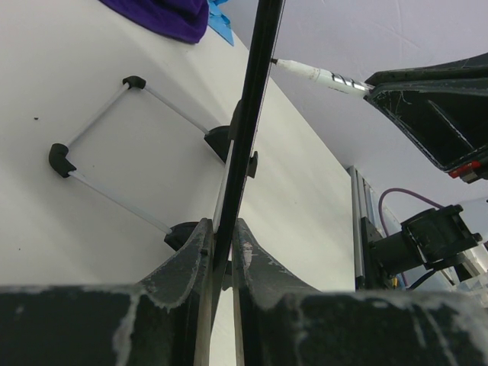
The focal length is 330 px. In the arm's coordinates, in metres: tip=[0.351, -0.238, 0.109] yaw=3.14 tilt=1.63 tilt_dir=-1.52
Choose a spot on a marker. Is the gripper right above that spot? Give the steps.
Marker: pixel (339, 83)
Spot straight below the gripper: (114, 301)
Offset right in the image ~ 0.052 m
Offset up in the image ~ 0.109 m
Image right, in the arm's axes = (cos(yaw), sin(yaw)) = (cos(3.14), sin(3.14)) = (-1.000, 0.002)
Image up, in the arm's axes = (-sin(yaw), cos(yaw)) = (-0.002, -1.000)
Move = offset right * image right + offset up * image up = 0.052 * (-1.000, 0.002) + 0.109 * (-0.002, -1.000) = (-0.052, -0.109) m
Target = tip + move = (0.351, -0.238) + (-0.052, -0.109) = (0.299, -0.347) m
Distance to move = sqrt((-0.052)**2 + (-0.109)**2) = 0.121 m
Lined up (within 0.02 m)? 0.121 >= 0.02, so no
